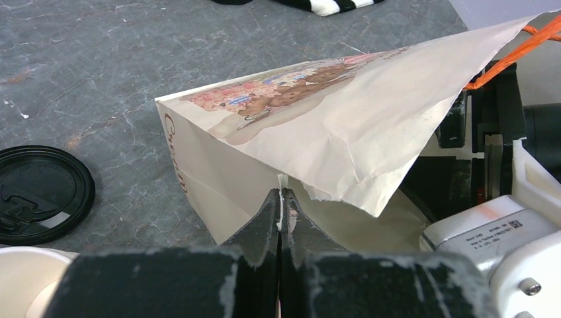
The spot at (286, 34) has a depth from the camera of 48.4 cm.
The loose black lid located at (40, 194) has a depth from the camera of 27.2 cm.
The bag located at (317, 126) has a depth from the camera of 14.1 cm.
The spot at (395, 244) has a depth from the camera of 22.8 cm.
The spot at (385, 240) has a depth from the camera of 23.2 cm.
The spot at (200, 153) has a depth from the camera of 21.9 cm.
